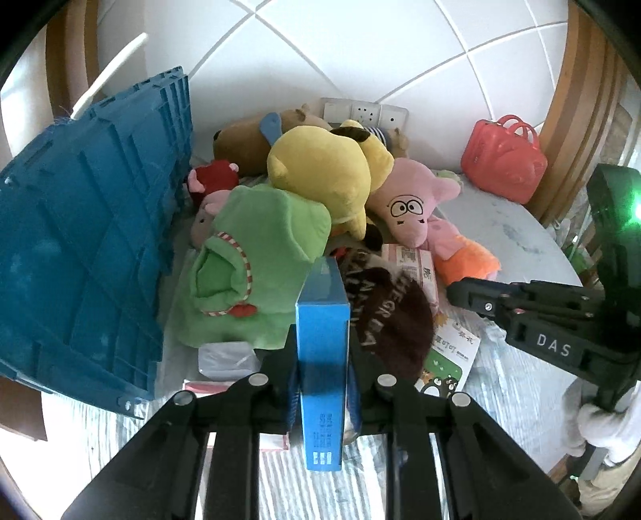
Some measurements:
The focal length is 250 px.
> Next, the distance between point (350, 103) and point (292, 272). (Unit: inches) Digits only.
21.7
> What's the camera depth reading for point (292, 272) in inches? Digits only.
9.3
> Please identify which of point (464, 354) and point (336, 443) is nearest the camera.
point (336, 443)
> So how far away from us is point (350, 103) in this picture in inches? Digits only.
21.5
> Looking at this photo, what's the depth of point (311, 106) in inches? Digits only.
21.5
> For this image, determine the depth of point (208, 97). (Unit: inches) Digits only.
18.6
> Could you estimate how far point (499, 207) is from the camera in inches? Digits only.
23.8
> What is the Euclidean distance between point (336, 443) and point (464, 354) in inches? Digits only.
11.7
